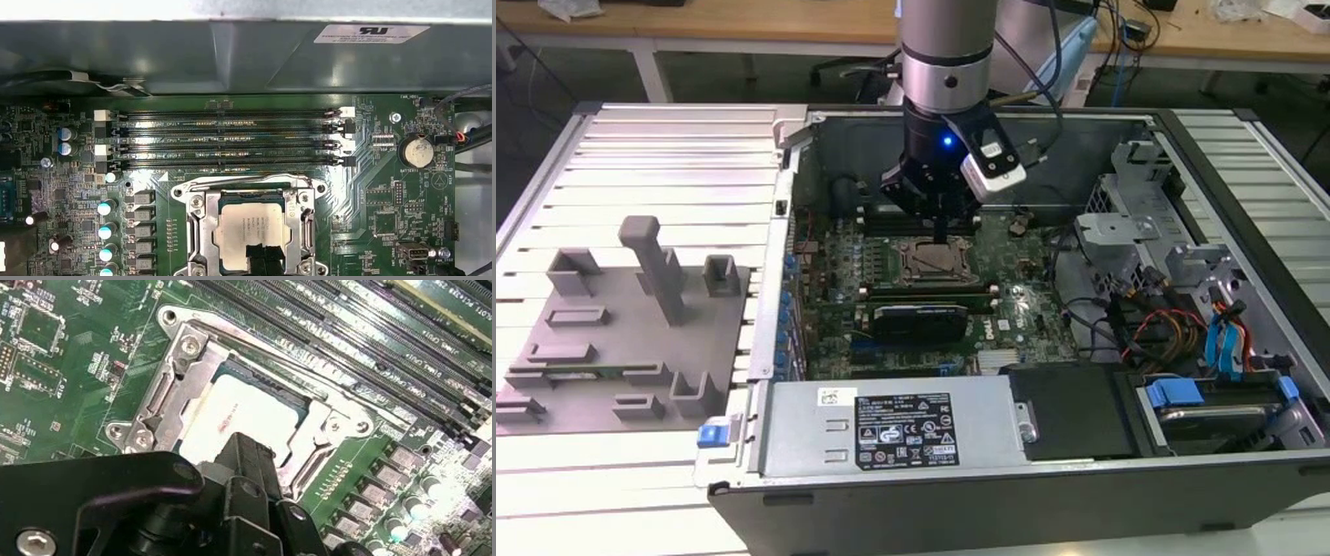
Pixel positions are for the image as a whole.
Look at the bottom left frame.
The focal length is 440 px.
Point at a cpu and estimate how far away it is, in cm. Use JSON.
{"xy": [237, 413], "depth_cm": 18.7}
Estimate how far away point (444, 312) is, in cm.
17.1
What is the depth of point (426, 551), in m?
0.225
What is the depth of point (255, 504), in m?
0.115
